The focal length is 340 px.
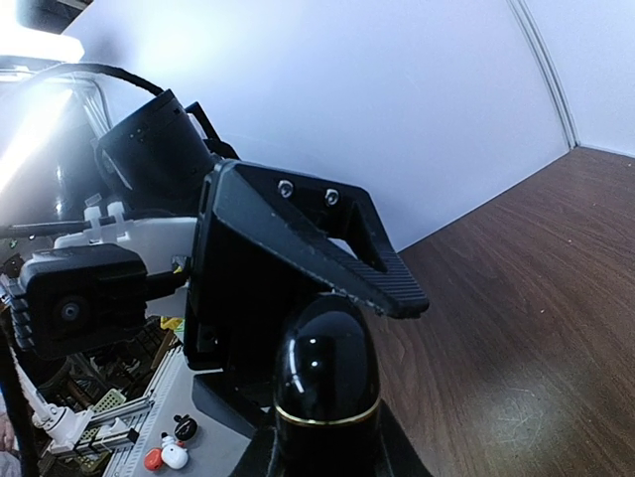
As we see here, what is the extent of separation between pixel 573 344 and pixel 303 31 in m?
0.722

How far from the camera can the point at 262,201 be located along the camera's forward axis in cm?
10.5

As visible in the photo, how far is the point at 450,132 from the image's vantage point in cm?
70.0

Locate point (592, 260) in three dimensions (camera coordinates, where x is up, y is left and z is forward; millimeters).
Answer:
(-35, -384, 370)

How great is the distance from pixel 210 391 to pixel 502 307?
1.365 ft

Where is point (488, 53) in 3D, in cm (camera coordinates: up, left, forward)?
(42.6, -38.8, 64.0)

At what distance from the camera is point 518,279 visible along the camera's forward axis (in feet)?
1.448

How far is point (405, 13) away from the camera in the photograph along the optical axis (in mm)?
611

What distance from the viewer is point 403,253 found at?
71.4 centimetres

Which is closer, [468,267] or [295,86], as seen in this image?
[468,267]

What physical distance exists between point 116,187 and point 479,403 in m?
0.392

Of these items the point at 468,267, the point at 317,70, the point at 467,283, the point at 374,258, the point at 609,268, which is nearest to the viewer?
the point at 374,258

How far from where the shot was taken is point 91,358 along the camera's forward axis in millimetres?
2776

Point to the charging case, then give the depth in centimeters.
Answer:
(327, 378), 5.7 centimeters

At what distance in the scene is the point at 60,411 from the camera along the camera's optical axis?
64.9 centimetres

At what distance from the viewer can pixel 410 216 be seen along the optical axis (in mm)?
759

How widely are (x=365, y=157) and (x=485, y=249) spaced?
12.61 inches

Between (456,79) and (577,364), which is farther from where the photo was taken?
(456,79)
